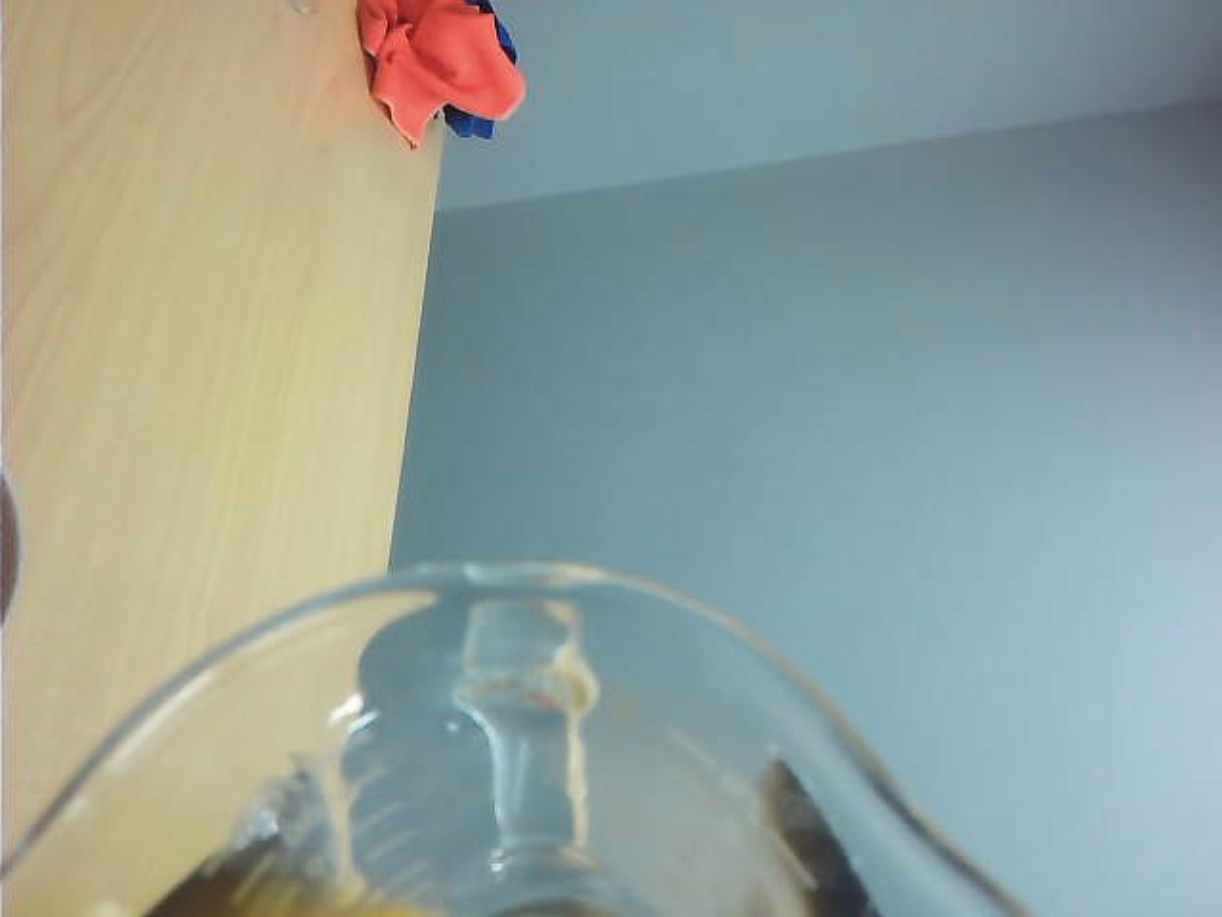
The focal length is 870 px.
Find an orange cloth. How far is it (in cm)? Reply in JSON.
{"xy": [434, 48], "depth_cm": 76.3}
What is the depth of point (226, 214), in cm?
51.5
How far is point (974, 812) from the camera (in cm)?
147.0
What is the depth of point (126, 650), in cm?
40.2
